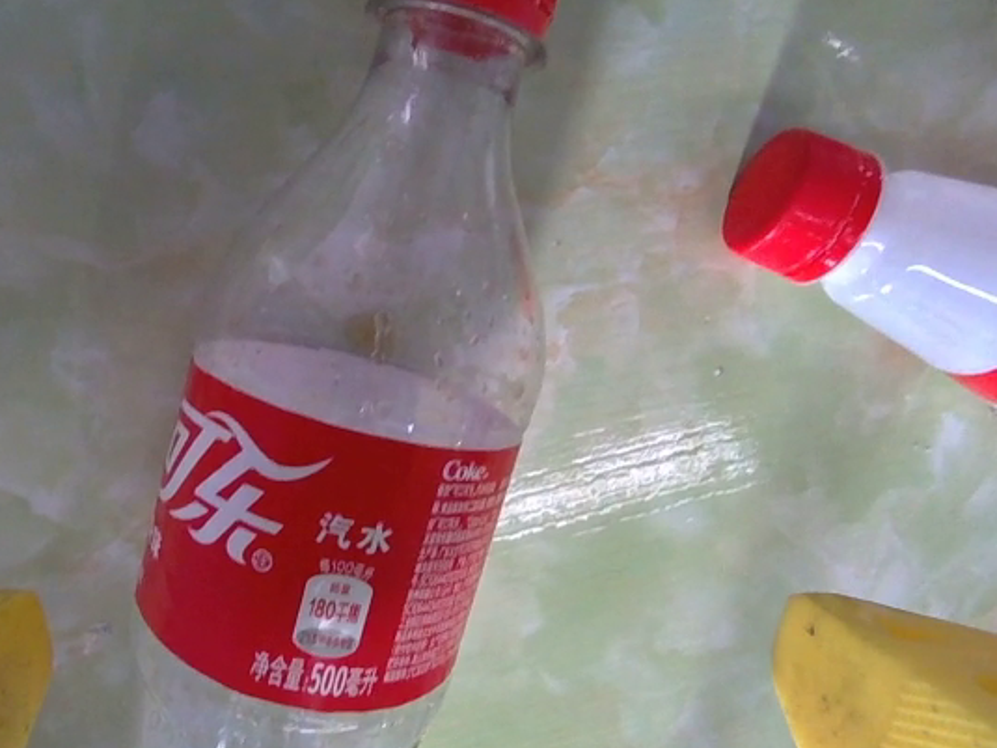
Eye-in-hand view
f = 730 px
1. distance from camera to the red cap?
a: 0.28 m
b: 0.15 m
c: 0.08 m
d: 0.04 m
b: 0.15 m
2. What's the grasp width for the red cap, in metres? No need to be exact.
0.03 m
